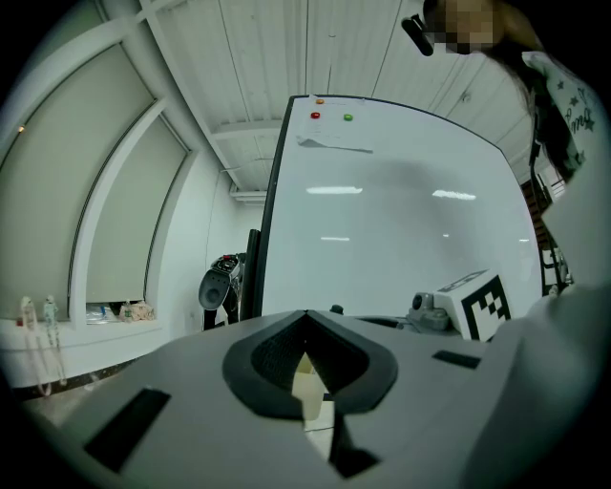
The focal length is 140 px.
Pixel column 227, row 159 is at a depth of 2.001 metres.
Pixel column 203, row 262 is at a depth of 1.938 metres.
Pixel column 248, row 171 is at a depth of 2.340 metres.
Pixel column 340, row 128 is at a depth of 0.351 metres.
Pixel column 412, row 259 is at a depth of 0.255 metres.
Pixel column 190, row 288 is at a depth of 1.625 metres.
